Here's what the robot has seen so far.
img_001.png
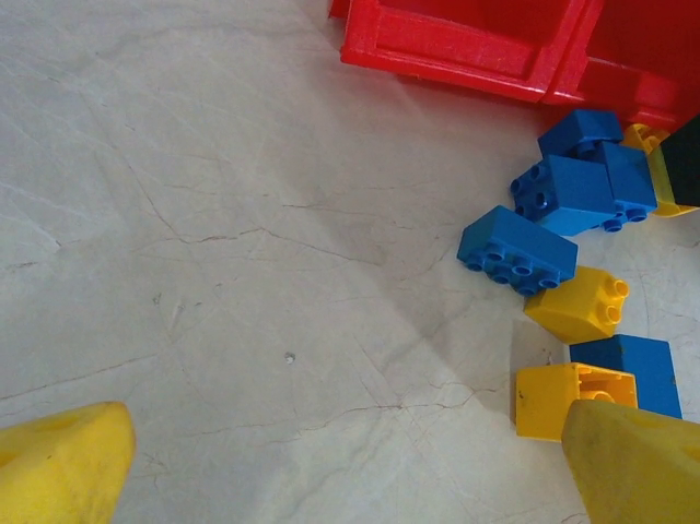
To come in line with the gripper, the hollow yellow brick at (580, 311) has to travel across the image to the left.
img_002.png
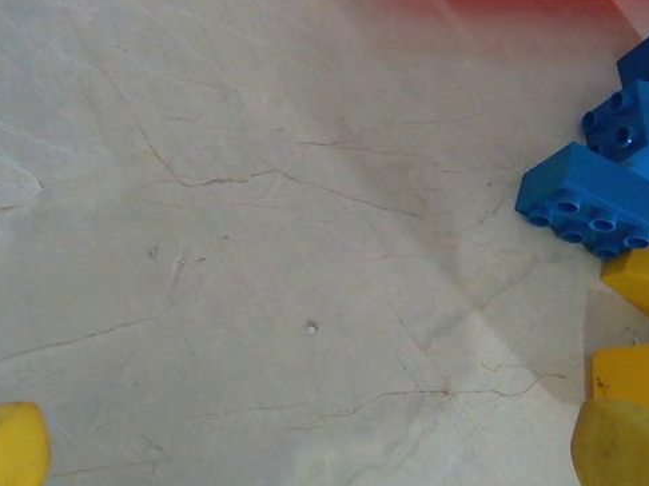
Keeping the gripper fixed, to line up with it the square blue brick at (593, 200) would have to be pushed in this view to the left.
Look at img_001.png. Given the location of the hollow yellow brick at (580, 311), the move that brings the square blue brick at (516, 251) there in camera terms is 3.4 cm right, 2.9 cm down and 0.6 cm forward.
